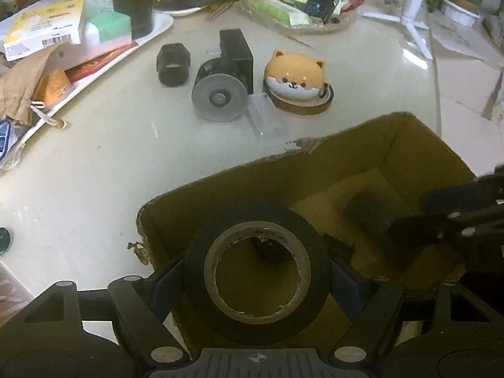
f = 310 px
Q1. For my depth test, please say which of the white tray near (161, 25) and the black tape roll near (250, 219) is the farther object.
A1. white tray

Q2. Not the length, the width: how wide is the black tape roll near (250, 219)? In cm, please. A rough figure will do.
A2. 7

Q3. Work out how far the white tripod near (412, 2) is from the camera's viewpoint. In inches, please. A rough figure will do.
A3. 19

